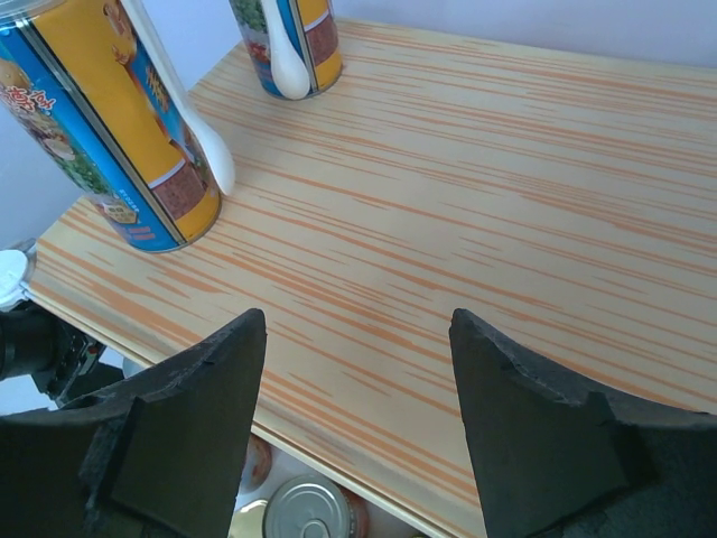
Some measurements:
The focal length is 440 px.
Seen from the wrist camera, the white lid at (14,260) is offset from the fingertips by 21 centimeters to the left.
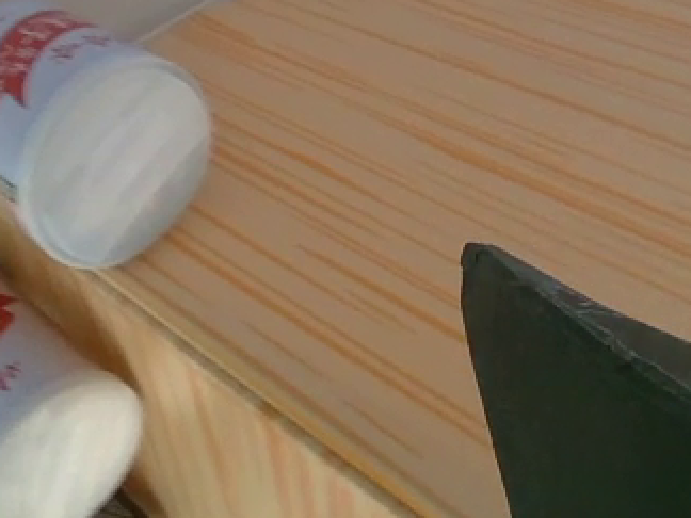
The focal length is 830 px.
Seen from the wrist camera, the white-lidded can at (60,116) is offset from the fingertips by 4 centimeters to the left.
